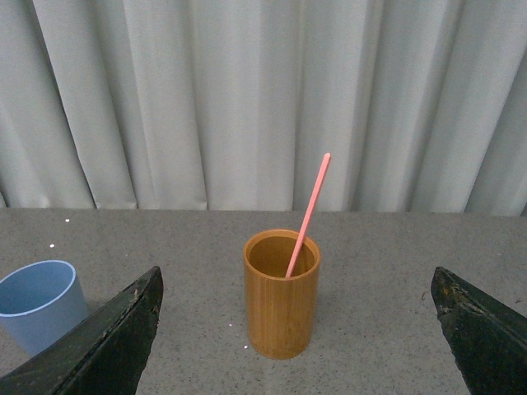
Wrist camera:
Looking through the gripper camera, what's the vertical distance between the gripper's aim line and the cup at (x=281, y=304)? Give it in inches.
down 7.4 inches
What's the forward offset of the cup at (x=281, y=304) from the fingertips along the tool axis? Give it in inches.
6.3 inches
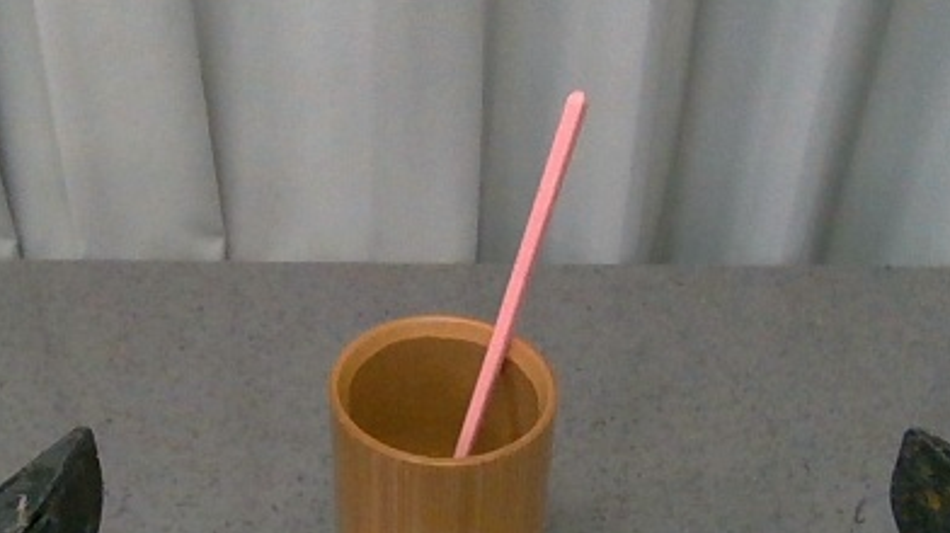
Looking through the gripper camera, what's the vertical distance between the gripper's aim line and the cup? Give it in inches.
down 7.2 inches
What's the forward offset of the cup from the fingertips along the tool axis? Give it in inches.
6.3 inches
